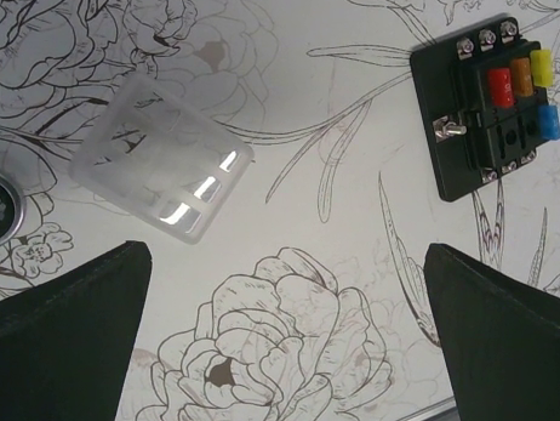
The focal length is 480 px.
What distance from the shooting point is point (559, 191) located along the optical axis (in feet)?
0.987

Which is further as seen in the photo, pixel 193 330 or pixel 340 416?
pixel 340 416

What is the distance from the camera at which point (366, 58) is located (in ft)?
0.758

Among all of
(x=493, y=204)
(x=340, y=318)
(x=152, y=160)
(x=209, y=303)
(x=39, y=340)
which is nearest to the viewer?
(x=39, y=340)

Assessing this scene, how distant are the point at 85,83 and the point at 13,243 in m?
0.071

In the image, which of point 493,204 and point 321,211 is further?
point 493,204

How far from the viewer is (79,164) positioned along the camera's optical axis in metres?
0.196

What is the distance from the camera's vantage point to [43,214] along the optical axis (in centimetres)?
19.5

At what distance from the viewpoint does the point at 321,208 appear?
0.790ft

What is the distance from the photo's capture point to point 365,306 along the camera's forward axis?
0.265 m

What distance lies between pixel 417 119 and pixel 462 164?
0.124ft

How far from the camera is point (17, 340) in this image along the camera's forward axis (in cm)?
8.1

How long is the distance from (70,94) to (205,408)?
0.533 ft

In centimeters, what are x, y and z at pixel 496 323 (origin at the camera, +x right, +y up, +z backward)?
(4.5, -2.4, -9.8)

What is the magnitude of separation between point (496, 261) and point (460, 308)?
0.196 m

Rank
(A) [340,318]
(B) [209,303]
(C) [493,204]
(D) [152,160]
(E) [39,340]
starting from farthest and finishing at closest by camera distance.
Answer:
(C) [493,204], (A) [340,318], (B) [209,303], (D) [152,160], (E) [39,340]

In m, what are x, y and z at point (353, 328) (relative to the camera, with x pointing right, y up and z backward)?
(0.041, -0.065, -0.265)

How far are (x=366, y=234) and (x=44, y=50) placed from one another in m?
0.172

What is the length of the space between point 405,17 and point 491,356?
7.28 inches

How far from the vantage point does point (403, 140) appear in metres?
0.249

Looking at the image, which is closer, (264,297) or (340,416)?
(264,297)

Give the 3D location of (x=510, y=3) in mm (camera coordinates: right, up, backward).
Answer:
(128, 115, -255)

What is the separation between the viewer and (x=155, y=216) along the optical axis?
0.212 m
